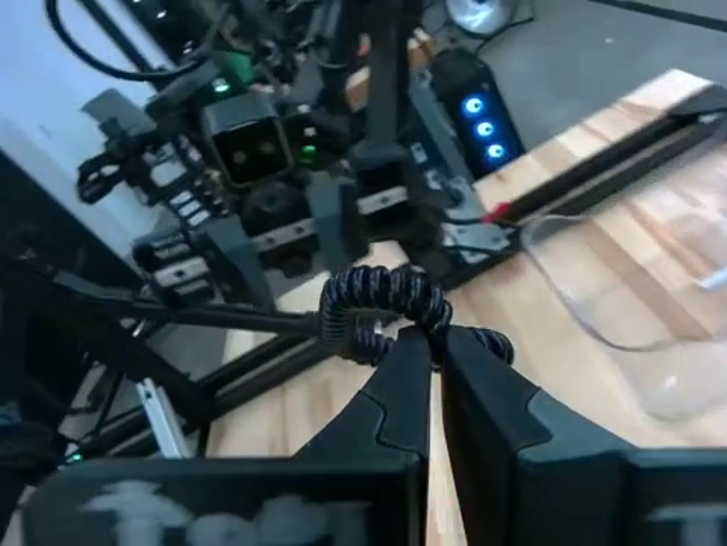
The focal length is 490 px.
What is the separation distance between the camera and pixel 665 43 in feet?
7.516

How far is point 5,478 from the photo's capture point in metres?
0.671

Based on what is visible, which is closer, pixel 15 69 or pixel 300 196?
pixel 300 196

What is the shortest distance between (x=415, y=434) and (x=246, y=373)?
0.647 meters

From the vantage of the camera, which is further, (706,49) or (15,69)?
(15,69)

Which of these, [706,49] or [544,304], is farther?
[706,49]

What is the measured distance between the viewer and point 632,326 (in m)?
0.418

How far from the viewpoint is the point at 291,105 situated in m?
0.311

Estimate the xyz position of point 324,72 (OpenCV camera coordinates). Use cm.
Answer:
(-3.5, -18.5, 45.6)

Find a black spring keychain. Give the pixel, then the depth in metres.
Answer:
(386,293), 0.105 metres

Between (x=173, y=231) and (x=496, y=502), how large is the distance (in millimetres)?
289

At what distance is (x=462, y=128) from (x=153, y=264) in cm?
195.1

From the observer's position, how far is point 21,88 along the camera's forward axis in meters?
3.295

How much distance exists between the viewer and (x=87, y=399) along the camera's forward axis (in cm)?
288.8

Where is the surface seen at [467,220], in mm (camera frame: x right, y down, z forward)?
(129, -65, 603)

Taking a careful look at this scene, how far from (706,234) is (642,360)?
149 mm

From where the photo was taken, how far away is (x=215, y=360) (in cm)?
71.7

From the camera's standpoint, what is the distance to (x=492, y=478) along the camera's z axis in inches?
2.72
